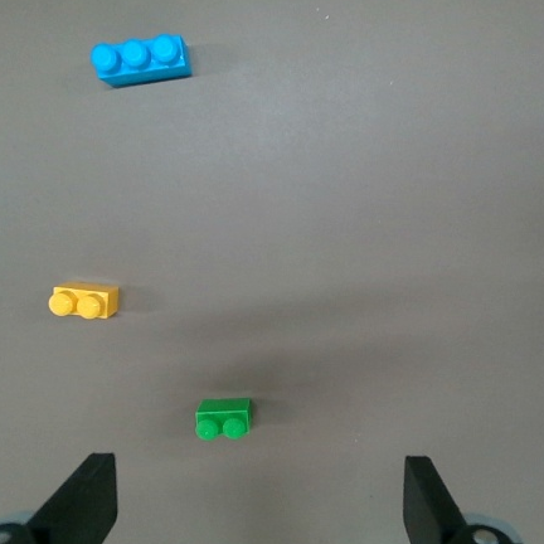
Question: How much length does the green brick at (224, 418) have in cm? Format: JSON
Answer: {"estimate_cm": 6.6}

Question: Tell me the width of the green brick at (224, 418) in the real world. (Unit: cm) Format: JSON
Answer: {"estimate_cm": 4.5}

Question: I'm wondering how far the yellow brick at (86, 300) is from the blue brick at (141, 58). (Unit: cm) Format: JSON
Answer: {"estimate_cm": 26.8}

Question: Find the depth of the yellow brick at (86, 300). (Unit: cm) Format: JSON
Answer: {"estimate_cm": 54.7}

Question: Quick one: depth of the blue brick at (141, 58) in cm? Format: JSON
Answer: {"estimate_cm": 50.5}

